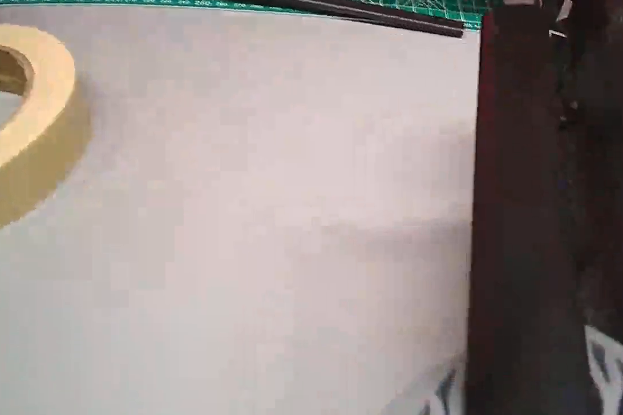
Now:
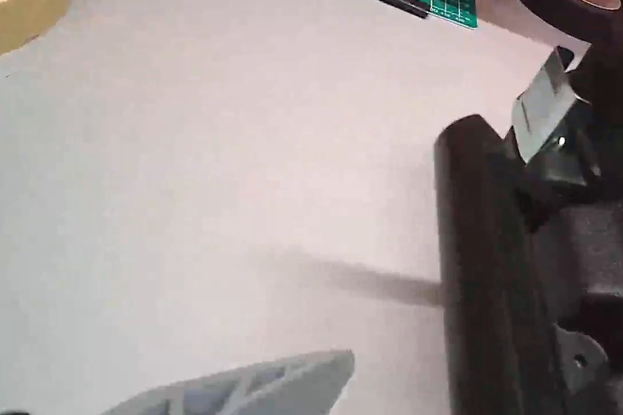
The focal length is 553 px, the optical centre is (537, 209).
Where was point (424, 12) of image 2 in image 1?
[458, 31]
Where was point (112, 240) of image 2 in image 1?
[219, 392]
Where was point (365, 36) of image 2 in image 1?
[408, 75]
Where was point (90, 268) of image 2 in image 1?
out of view
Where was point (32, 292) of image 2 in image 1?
out of view
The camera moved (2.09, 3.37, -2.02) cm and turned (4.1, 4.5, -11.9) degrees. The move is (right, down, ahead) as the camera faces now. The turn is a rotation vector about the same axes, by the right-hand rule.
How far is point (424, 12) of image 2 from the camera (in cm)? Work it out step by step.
Same point in image 1: (458, 31)
Lens distortion: small
Without the rotation = (458, 31) rotated by (-4.1, -4.5, 11.9) degrees = (450, 55)
Parallax in y = 55 - 12 = 43 px
Pixels from centre = 55 - 209 = -154 px
Depth = (focal length * move down - pixels from centre * move ahead) / parallax = (553 * 3.37 - (-154) * (-2.02)) / 43 = (1863.61 - 311.08) / 43 = 1552.53 / 43 = 36.1 cm
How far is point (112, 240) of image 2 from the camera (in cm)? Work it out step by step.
Same point in image 1: (219, 392)
Lens distortion: too large to triangulate
Estimated depth ~ 16.7 cm
